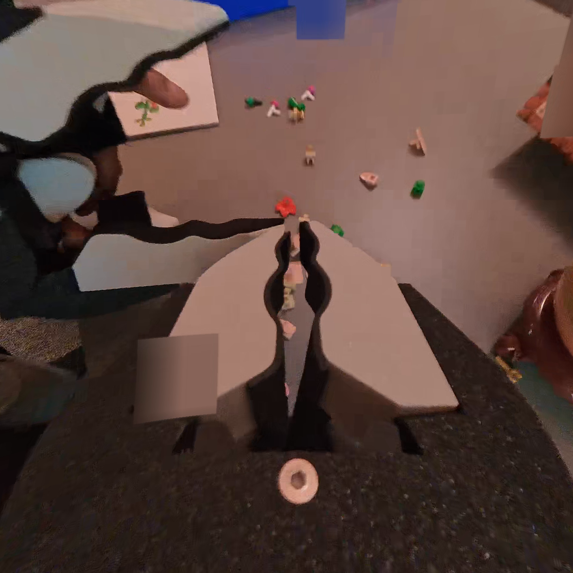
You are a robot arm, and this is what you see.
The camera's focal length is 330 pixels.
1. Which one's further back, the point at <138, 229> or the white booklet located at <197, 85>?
the white booklet located at <197, 85>
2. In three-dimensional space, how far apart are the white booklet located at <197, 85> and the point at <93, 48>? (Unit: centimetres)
23.8 centimetres
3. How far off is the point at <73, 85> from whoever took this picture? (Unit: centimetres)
10.4 centimetres
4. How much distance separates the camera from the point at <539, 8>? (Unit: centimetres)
34.0 centimetres
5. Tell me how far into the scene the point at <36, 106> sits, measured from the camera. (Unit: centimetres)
10.5 centimetres
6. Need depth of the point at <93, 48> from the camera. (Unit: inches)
3.9 inches
